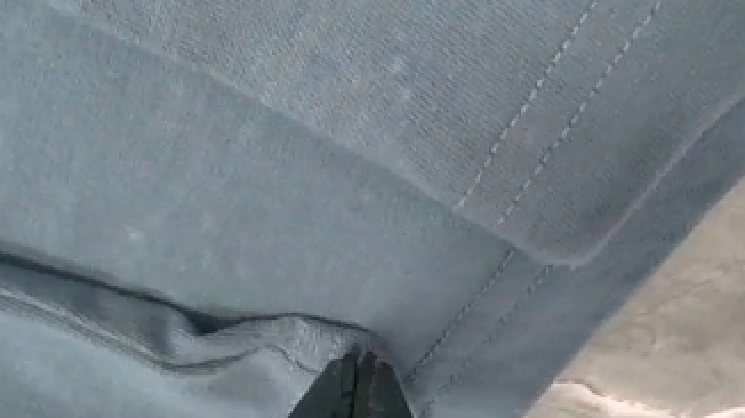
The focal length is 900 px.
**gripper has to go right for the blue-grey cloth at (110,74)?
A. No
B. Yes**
A.

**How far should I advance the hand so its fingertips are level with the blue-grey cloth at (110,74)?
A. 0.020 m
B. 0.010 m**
A.

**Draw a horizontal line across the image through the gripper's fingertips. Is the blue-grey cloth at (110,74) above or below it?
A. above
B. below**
A.

